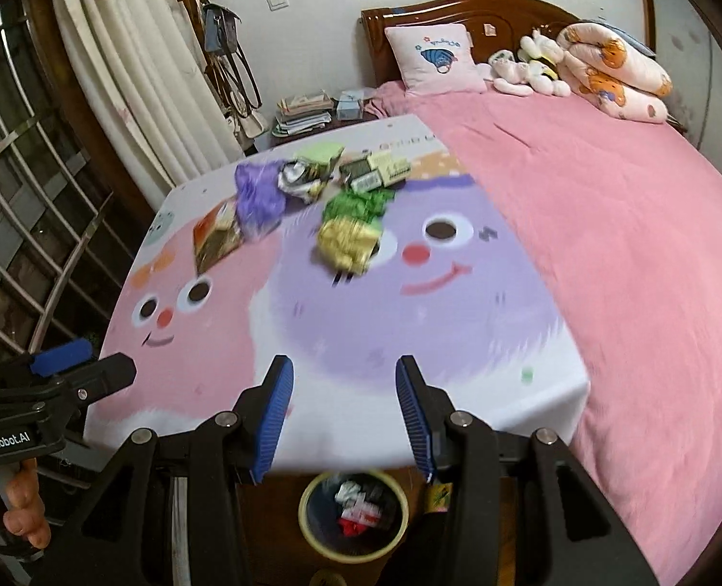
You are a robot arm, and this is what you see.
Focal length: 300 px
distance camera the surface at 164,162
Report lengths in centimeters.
65.7 cm, roughly.

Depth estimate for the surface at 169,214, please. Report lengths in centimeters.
58.2 cm, roughly.

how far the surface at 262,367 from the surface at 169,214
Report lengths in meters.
Straight line: 0.521 m.

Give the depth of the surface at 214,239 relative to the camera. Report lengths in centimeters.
Roughly 42.3 cm.

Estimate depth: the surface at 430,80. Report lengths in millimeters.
The camera is 989 mm from the surface at 430,80.

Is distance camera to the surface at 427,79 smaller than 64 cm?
No

